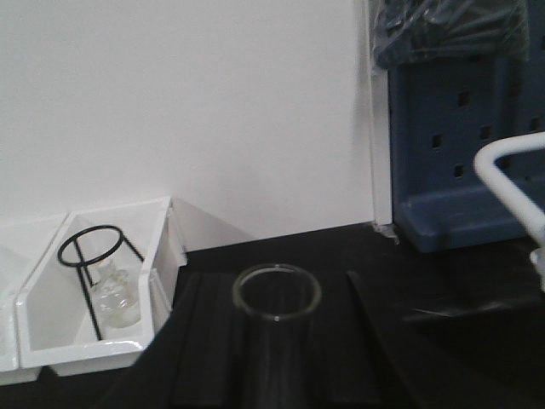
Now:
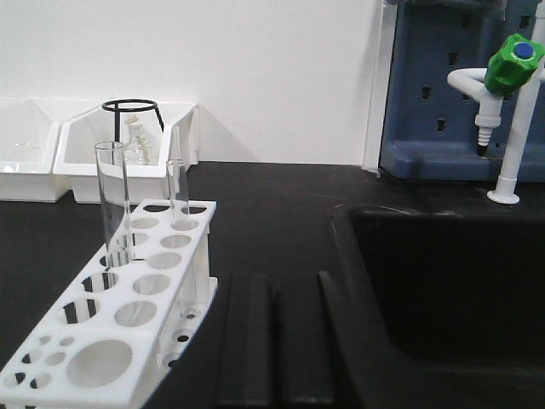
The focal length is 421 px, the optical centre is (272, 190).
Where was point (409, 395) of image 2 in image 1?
on the gripper
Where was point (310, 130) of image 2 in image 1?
[307, 198]
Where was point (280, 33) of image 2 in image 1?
[251, 104]
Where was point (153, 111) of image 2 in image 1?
[123, 244]
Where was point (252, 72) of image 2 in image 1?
[227, 152]
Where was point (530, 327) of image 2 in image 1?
out of view
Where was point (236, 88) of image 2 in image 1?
[212, 172]
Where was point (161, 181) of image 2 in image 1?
hidden
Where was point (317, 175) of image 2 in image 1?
[326, 255]
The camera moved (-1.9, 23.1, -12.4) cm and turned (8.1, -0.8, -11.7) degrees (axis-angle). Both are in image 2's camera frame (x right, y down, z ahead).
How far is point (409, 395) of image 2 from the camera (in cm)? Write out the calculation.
Same point in image 1: it moves with the camera, so can't triangulate
Depth by eye ≈ 6.5 cm
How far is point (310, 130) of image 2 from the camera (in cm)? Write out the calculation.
Same point in image 1: (307, 198)
Lens distortion: small
Without the rotation = (307, 198) rotated by (-8.1, 0.8, 11.7) degrees = (305, 265)
Shift in y = 265 - 130 = 135 px
Pixels from centre = 265 - 190 = 75 px
Depth = (focal length × move down - pixels from centre × move ahead) / shift = (421 × 23.1 - 75 × (-12.4)) / 135 = (9725.1 - (-930)) / 135 = 10655.1 / 135 = 78.9 cm
